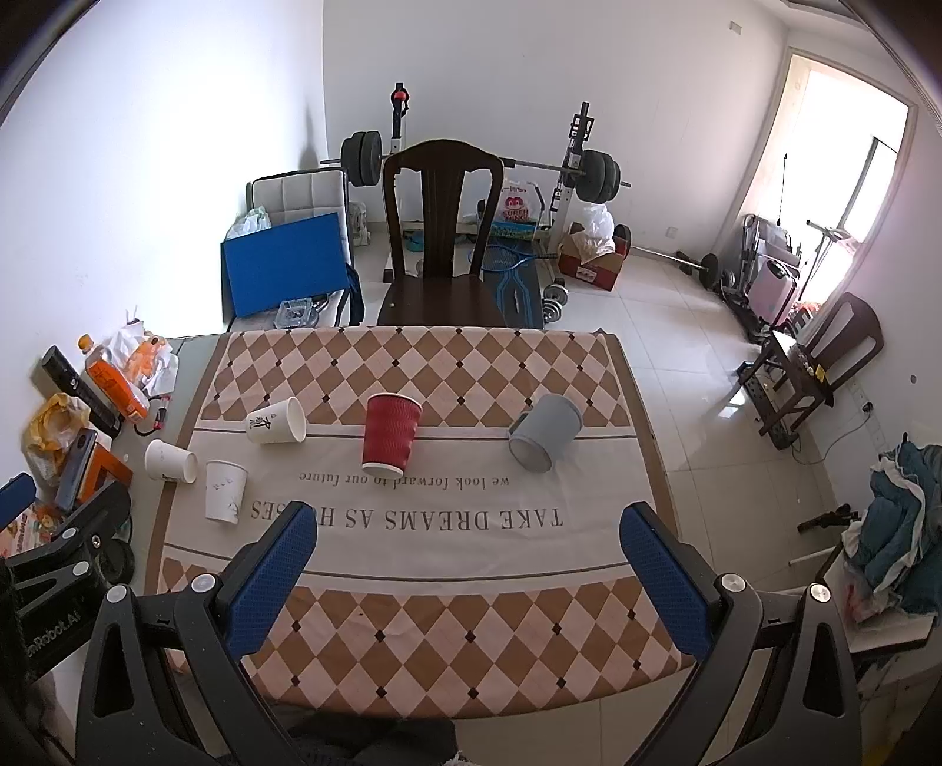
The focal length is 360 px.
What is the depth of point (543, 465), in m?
0.536
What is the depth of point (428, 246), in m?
1.270
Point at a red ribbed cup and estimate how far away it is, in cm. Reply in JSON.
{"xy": [394, 416], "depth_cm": 52.0}
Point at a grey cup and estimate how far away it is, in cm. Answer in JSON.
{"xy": [537, 437], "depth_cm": 51.6}
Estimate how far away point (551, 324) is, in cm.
185.7
